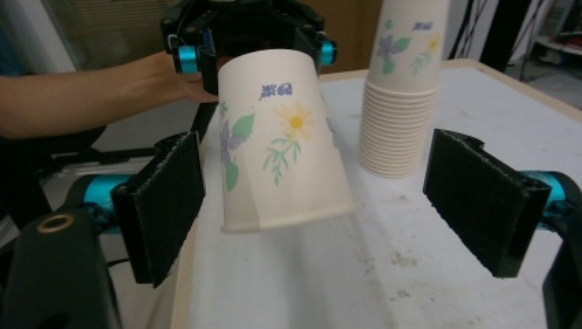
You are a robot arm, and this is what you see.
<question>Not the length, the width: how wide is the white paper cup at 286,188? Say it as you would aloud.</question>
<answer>Five centimetres.</answer>
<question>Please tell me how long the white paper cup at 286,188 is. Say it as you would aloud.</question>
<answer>Eight centimetres.</answer>
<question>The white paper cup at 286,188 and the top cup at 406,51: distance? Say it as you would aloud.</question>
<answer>Twenty centimetres.</answer>
